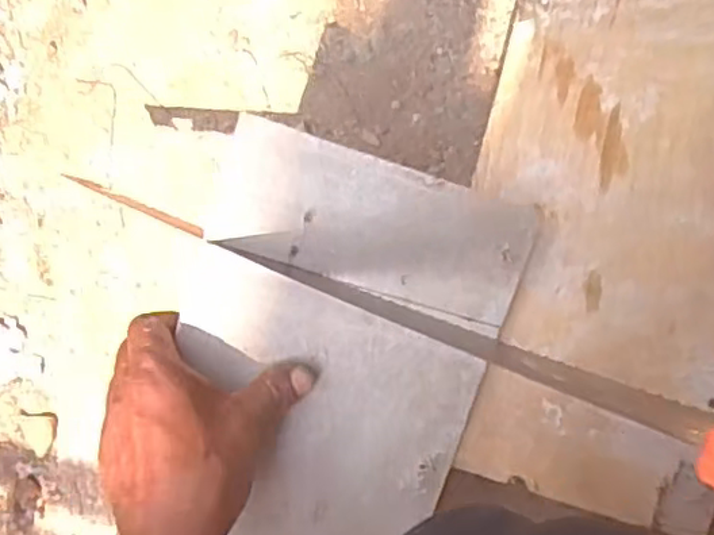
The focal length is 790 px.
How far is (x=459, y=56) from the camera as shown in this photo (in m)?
0.558

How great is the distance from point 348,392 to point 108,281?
256 mm

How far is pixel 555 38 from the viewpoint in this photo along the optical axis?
47.4cm

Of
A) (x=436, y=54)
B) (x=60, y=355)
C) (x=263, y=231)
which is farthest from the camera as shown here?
(x=60, y=355)

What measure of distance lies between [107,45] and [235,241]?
0.920 feet

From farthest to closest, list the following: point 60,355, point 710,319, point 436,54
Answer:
point 60,355 > point 436,54 > point 710,319

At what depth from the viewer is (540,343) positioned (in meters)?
0.474

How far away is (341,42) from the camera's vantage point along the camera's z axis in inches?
22.41

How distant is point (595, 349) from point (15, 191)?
46.7 centimetres

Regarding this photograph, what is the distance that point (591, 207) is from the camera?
0.473m

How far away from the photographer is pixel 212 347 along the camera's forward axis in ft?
1.372

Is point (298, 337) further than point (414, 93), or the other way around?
point (414, 93)

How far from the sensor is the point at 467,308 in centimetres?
44.9

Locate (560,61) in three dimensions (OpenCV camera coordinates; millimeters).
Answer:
(119, -121, 474)

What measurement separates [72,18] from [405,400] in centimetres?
40.3

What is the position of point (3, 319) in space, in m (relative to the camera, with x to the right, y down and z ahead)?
(-0.295, 0.044, 0.645)

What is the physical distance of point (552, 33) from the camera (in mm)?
474

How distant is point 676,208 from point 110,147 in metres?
0.406

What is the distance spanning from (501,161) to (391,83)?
12.6 cm

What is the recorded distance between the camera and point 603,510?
1.542ft

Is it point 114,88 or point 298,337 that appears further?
point 114,88

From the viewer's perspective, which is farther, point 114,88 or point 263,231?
point 114,88

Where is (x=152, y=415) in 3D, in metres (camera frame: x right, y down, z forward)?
(-0.099, 0.071, 0.377)
